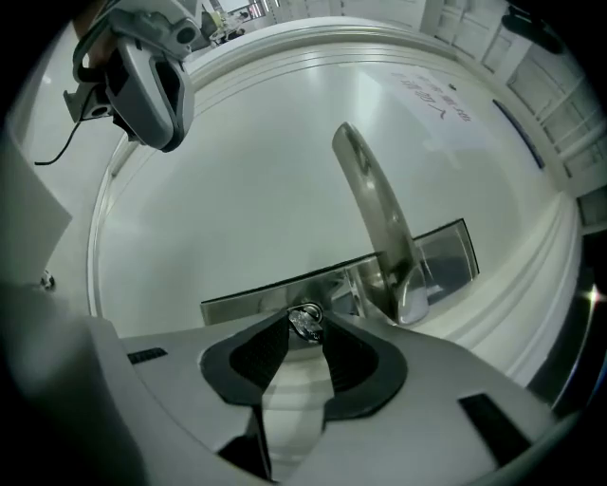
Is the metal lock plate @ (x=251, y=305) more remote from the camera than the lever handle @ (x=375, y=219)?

yes

